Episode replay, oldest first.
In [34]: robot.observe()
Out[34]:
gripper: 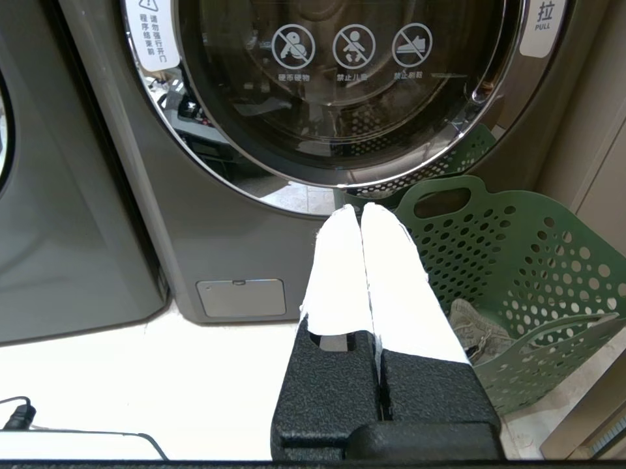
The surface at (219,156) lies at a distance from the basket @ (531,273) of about 568 mm.
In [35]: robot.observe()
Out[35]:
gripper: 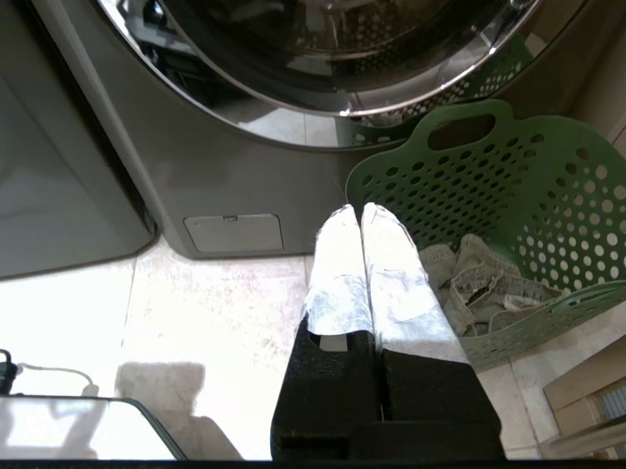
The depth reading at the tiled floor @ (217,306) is 771 mm.
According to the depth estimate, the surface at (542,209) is 686 mm from the camera.
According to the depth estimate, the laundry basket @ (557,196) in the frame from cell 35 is 652 mm from the camera.
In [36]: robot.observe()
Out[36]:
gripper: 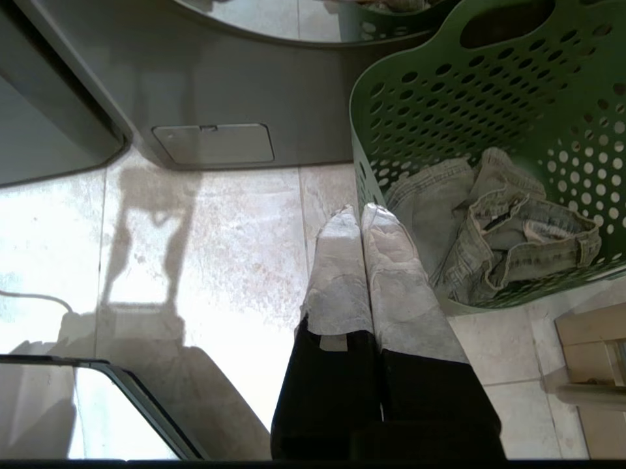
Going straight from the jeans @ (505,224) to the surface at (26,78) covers 655 mm.
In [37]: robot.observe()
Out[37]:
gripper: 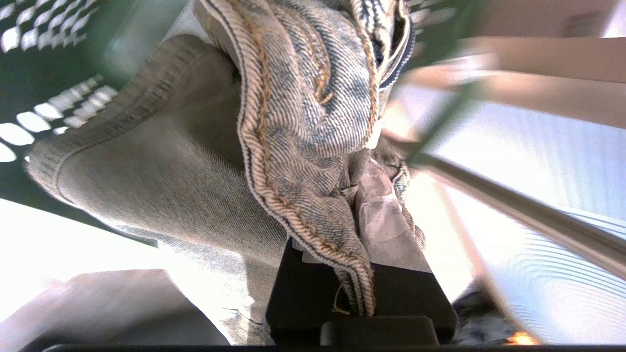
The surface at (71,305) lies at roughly 524 mm from the camera.
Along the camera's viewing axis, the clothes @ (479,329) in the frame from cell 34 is 790 mm out.
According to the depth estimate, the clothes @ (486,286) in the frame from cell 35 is 683 mm from the camera.
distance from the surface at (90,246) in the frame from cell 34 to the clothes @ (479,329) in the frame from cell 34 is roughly 712 mm
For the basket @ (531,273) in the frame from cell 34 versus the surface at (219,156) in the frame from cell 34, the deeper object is the basket @ (531,273) in the frame from cell 34.
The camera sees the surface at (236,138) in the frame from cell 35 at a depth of 565 mm.
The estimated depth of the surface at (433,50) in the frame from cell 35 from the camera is 491 mm.
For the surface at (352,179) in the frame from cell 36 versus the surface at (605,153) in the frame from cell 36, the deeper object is the surface at (352,179) in the frame from cell 36.
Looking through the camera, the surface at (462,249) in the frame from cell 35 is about 723 mm away.
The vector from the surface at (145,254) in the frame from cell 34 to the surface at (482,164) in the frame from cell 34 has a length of 606 mm.
